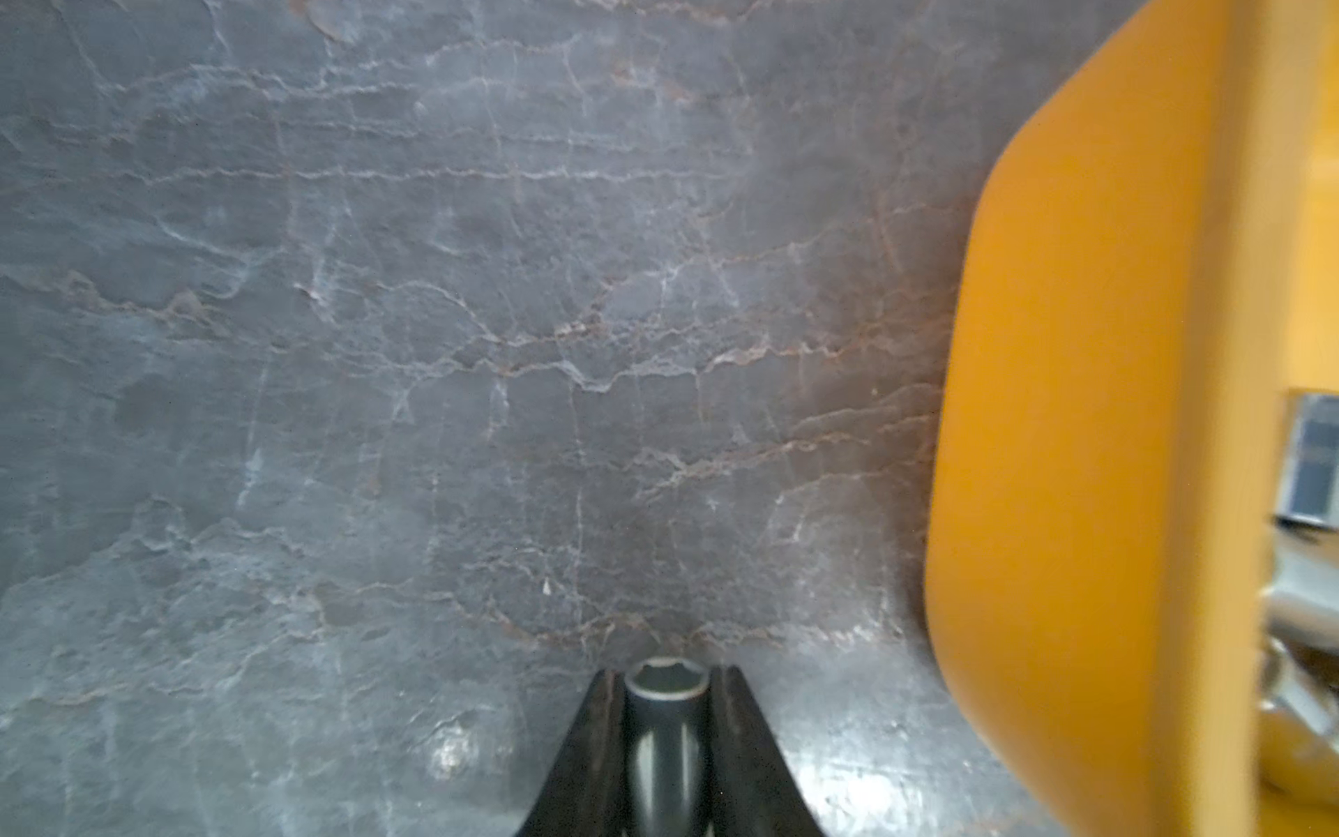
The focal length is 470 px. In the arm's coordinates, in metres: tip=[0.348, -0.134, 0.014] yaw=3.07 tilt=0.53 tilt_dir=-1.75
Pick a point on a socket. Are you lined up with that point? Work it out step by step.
Socket: at (664, 723)
Going straight down, the gripper lands at: (665, 689)
Offset right in the picture ≈ -0.001 m
Offset up in the picture ≈ 0.003 m
Picture right, in the arm's axes = (cos(yaw), sin(yaw)) = (cos(3.07), sin(3.07)) = (-0.997, 0.072)
Picture up, in the arm's axes = (-sin(yaw), cos(yaw)) = (-0.072, -0.997)
Move = offset right · picture right + offset up · picture up = -0.001 · (-0.997, 0.072) + 0.003 · (-0.072, -0.997) = (0.001, -0.003) m
New position = tip + move = (0.348, -0.134) + (0.001, -0.003) = (0.349, -0.137) m
Distance to move = √(0.001² + (-0.003)²) = 0.003 m
Lined up (within 0.02 m)? 0.003 < 0.02, so yes
